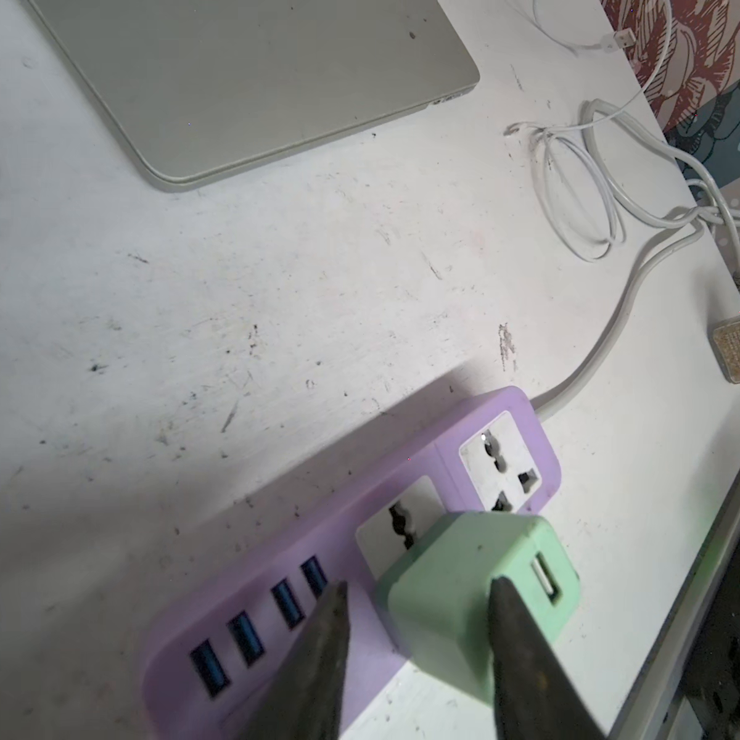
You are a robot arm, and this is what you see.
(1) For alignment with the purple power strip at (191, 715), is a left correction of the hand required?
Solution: yes
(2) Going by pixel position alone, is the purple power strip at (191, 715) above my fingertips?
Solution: no
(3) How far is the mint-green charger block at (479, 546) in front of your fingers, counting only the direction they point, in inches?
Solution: 0.8
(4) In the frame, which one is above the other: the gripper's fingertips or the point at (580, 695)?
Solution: the gripper's fingertips
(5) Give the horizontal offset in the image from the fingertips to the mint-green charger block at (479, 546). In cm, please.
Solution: 1.9 right
